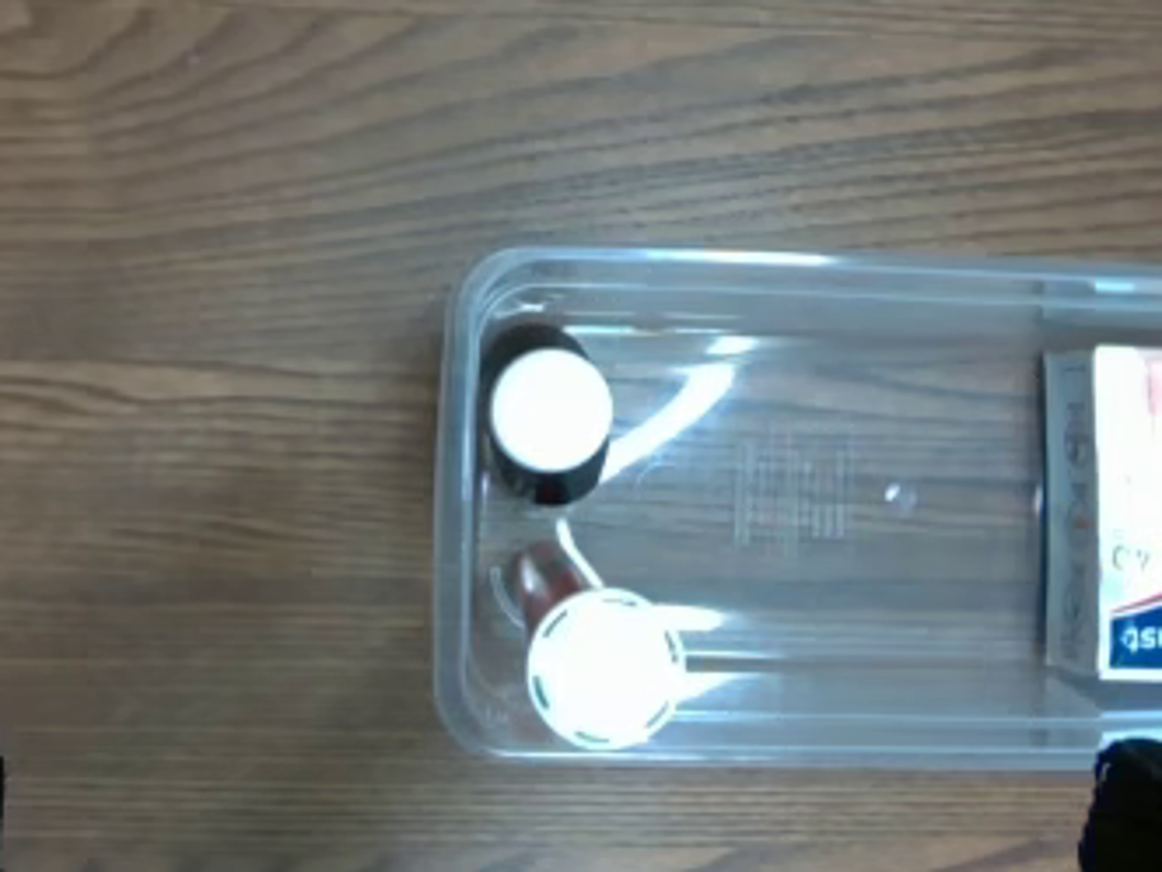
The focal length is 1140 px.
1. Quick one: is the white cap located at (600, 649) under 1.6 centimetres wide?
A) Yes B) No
B)
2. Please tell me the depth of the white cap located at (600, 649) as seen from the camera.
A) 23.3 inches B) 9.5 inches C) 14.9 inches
B)
